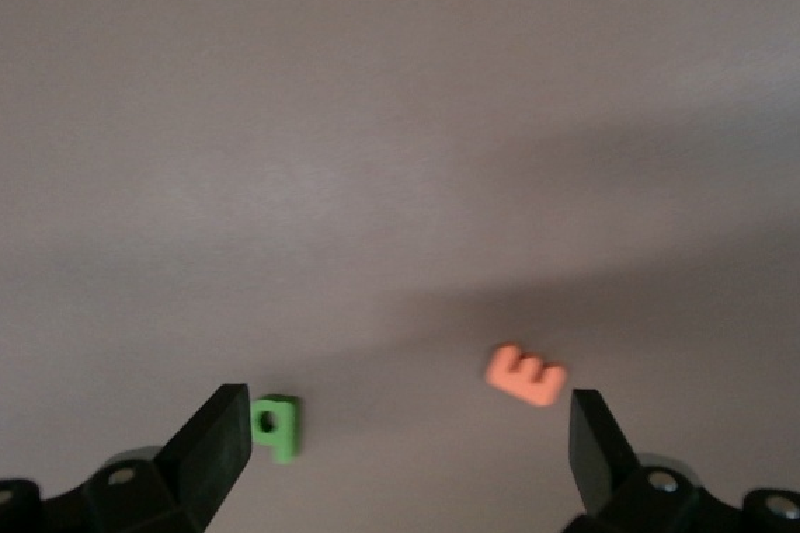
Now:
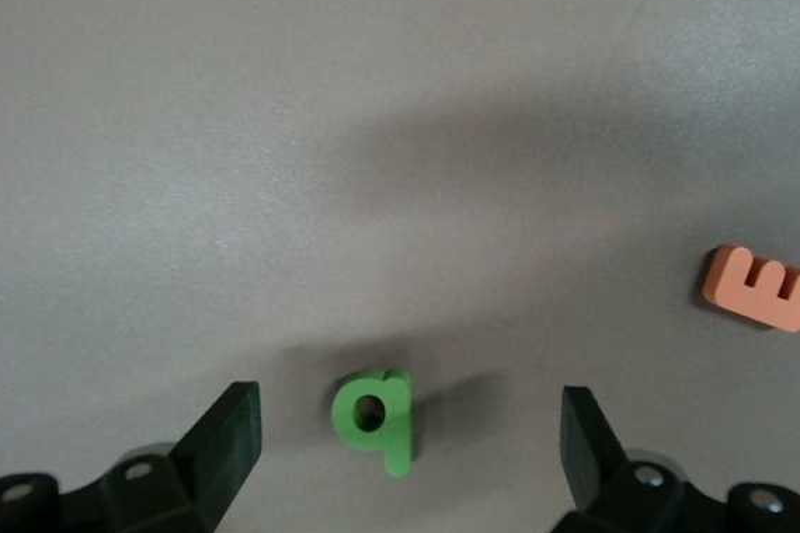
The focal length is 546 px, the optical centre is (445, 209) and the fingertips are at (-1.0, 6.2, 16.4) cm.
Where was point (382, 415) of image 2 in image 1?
[280, 423]
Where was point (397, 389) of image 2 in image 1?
[288, 409]
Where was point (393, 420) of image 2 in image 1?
[284, 427]
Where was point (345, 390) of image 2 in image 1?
[255, 404]
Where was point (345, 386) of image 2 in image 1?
[255, 403]
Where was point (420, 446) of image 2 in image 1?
[302, 446]
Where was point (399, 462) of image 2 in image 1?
[284, 454]
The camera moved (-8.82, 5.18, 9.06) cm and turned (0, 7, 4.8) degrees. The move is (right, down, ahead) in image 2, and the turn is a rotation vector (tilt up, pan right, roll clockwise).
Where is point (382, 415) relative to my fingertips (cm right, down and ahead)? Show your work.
Same point in image 1: (280, 423)
Lens distortion: small
With the camera's turn undone = (280, 423) rotated by (0, -7, -4.8) degrees = (224, 449)
Shift in x = 224 - 382 = -158 px
Pixels from centre = 224 - 445 = -221 px
Depth = (focal length × move right - pixels from centre × move ahead) / shift = (546 × (-8.82) - (-221) × 9.06) / (-158) = (-4815.72 - (-2002.26)) / (-158) = -2813.46 / (-158) = 17.8 cm
Right of the camera = (x - centre x) × depth / focal length = (382 - 445) × 17.8 / 546 = -2.1 cm
Down from the camera = (y - centre y) × depth / focal length = (415 - 209) × 17.8 / 546 = 6.7 cm
From the fingertips = (right, down, depth) - fingertips = (-2.1, 6.7, 17.8) - (-1.0, 6.2, 16.4) = (-1.1, 0.5, 1.4) cm
Would closing now pinch that exact spot? maybe
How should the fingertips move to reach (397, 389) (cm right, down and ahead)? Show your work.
Same point in image 1: (288, 409)
Lens distortion: small
With the camera's turn undone = (288, 409) rotated by (0, -7, -4.8) degrees = (231, 433)
Shift in x = 231 - 397 = -166 px
Pixels from centre = 231 - 445 = -214 px
Depth = (focal length × move right - pixels from centre × move ahead) / shift = (546 × (-8.82) - (-214) × 9.06) / (-166) = (-4815.72 - (-1938.84)) / (-166) = -2876.88 / (-166) = 17.3 cm
Right of the camera = (x - centre x) × depth / focal length = (397 - 445) × 17.3 / 546 = -1.5 cm
Down from the camera = (y - centre y) × depth / focal length = (389 - 209) × 17.3 / 546 = 5.7 cm
From the fingertips = (right, down, depth) - fingertips = (-1.5, 5.7, 17.3) - (-1.0, 6.2, 16.4) = (-0.5, -0.5, 0.9) cm
Would closing now pinch that exact spot? maybe
